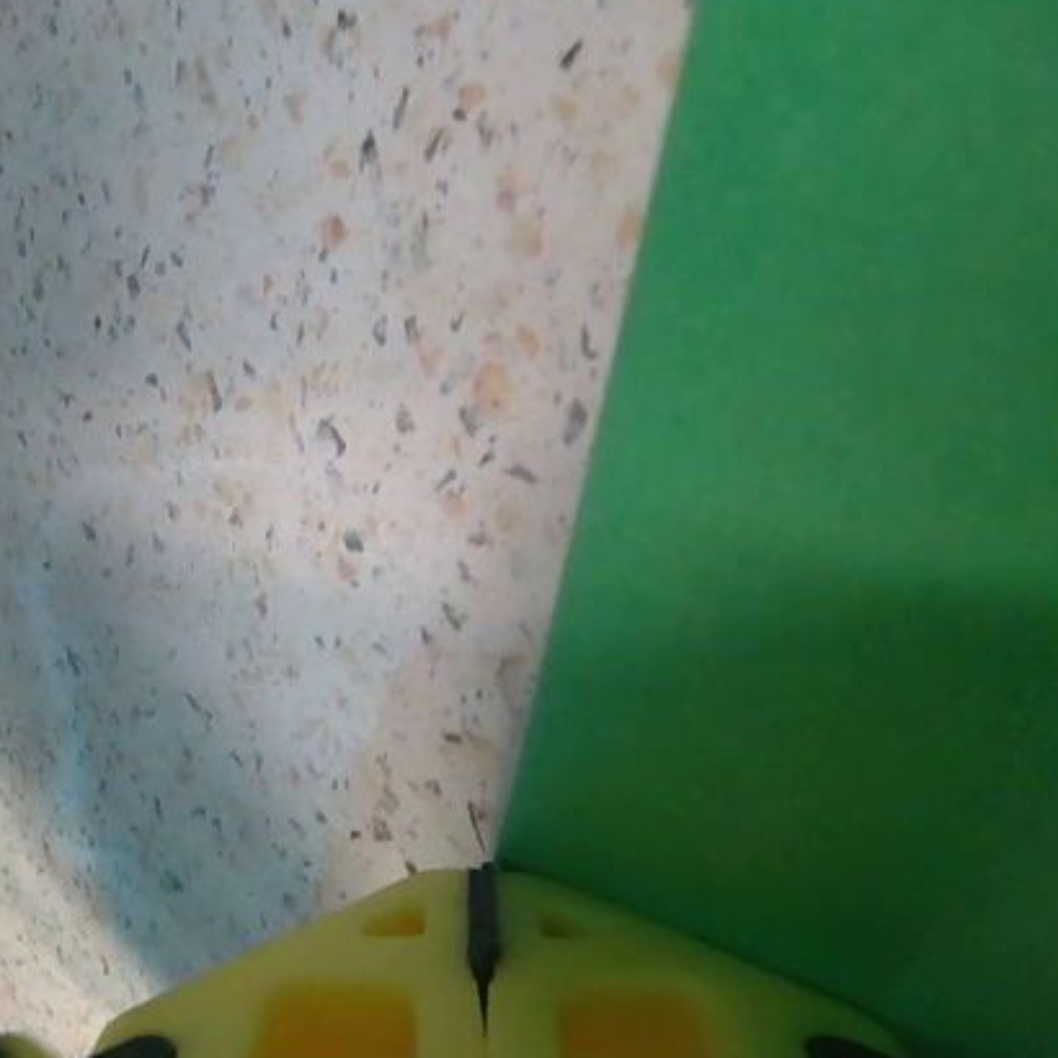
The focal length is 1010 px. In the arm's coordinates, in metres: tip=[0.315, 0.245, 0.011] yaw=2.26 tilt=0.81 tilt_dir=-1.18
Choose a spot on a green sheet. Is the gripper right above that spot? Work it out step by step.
Green sheet: pixel (914, 716)
Going straight down, the gripper lands at: (512, 913)
Offset right in the image ~ 0.035 m
Offset up in the image ~ 0.032 m
Image right, in the arm's axes = (cos(yaw), sin(yaw)) = (cos(2.26), sin(2.26)) = (-0.636, 0.772)
Image up, in the arm's axes = (-sin(yaw), cos(yaw)) = (-0.772, -0.636)
Move = offset right * image right + offset up * image up = 0.035 * (-0.636, 0.772) + 0.032 * (-0.772, -0.636) = (-0.047, 0.007) m
Goal = tip + move = (0.315, 0.245) + (-0.047, 0.007) = (0.268, 0.252) m
Distance to move = sqrt((-0.047)**2 + 0.007**2) = 0.048 m
Lined up (within 0.02 m)? 0.048 >= 0.02, so no
